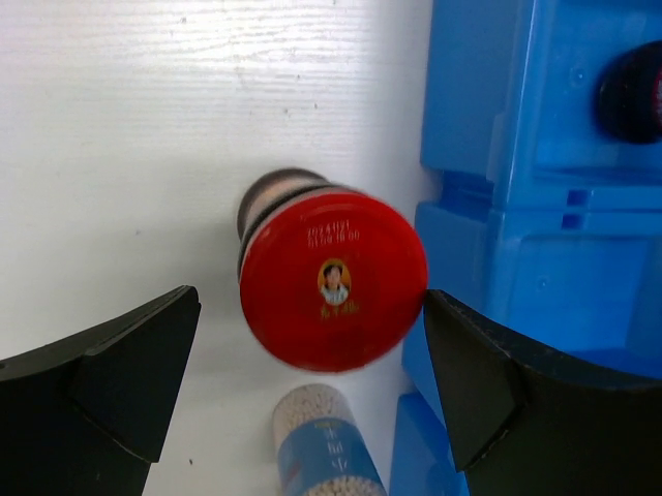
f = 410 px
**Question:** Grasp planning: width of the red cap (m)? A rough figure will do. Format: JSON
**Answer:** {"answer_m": 0.06}

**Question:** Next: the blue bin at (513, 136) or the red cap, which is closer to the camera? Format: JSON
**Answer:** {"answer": "red cap"}

